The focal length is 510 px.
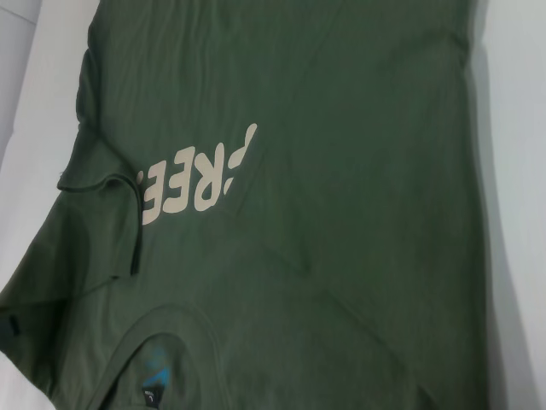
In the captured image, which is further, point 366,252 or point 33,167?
point 33,167

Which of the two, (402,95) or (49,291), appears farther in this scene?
(49,291)

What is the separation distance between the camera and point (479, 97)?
0.242m

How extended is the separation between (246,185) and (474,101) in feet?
0.503

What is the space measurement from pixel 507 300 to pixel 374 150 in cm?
9.7

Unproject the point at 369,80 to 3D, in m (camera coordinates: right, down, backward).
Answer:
(0.050, -0.069, -0.282)

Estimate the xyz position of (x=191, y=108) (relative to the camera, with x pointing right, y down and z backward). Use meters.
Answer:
(-0.072, -0.082, -0.430)

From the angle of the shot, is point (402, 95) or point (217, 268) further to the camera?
point (217, 268)

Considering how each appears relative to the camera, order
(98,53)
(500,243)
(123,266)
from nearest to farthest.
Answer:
(500,243), (123,266), (98,53)

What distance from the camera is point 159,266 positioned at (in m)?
0.399

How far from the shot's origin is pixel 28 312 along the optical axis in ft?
1.597

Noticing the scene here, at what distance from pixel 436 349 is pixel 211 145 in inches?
9.12

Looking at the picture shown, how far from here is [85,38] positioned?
0.715 metres

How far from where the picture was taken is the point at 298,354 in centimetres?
27.1

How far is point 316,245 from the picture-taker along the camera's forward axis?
28.3 centimetres

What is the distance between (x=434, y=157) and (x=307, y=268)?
90 millimetres

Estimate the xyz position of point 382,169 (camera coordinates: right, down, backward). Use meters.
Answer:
(0.053, -0.019, -0.263)

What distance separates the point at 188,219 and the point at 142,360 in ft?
0.352

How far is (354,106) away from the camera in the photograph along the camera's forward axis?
0.943ft

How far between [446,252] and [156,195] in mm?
273

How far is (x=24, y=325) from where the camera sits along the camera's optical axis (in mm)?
488

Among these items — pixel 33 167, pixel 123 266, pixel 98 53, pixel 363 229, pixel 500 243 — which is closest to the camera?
pixel 500 243

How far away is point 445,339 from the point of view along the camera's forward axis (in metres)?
0.222
